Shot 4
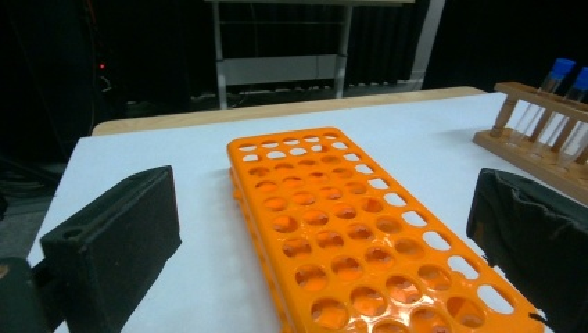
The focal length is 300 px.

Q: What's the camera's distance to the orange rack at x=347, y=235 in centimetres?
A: 19.7 centimetres
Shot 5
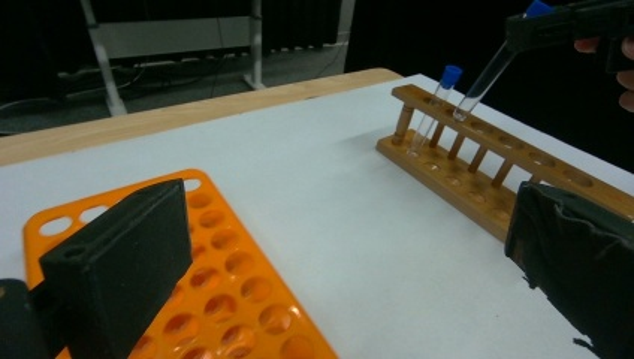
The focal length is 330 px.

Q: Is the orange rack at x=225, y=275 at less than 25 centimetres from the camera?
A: yes
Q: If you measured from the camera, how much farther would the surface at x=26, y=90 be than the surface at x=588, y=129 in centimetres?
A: 57.6 centimetres
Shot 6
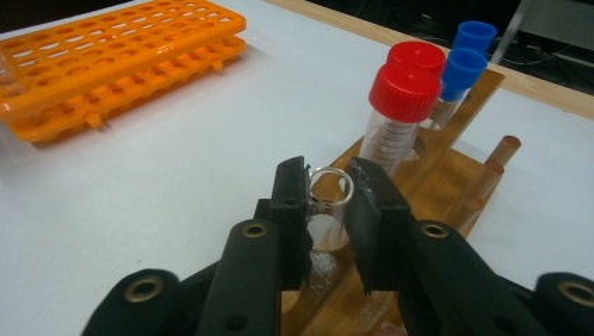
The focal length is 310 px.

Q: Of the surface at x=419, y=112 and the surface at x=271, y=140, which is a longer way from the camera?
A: the surface at x=271, y=140
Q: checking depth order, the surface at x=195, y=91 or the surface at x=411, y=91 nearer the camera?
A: the surface at x=411, y=91
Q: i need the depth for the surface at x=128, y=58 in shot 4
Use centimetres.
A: 170.9 centimetres
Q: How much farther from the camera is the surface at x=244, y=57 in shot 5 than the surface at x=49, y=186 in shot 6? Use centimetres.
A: 207.4 centimetres
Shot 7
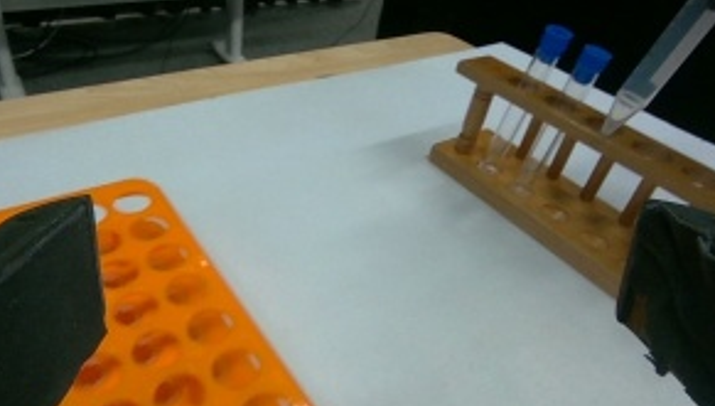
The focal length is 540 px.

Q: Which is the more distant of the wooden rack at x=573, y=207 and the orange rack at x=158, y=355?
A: the wooden rack
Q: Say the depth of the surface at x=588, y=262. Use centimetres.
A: 35.0 centimetres
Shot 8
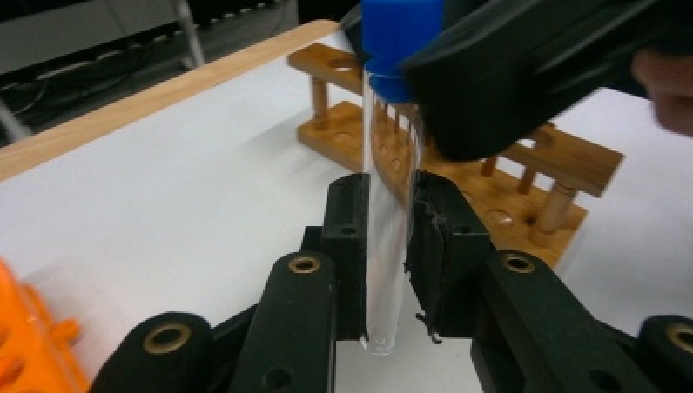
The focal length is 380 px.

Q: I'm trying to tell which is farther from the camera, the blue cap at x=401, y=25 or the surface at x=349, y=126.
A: the surface at x=349, y=126
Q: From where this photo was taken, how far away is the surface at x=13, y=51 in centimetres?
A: 132.9 centimetres
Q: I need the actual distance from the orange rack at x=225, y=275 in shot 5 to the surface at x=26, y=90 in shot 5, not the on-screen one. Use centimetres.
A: 176.2 centimetres
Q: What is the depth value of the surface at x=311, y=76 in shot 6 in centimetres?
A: 34.6 centimetres
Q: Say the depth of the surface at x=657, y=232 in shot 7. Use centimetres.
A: 8.1 centimetres
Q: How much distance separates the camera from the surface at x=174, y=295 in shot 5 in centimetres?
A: 18.8 centimetres
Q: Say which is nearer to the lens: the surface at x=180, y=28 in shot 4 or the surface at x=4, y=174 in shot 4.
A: the surface at x=4, y=174 in shot 4
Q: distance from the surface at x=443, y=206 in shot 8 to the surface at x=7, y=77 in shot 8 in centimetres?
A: 225.6 centimetres
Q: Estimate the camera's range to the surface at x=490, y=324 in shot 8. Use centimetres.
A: 7.1 centimetres
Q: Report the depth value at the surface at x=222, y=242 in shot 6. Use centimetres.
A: 20.2 centimetres
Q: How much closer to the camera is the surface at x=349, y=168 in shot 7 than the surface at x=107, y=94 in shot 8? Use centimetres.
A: 128.1 centimetres
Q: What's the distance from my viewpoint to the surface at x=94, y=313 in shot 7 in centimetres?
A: 8.2 centimetres
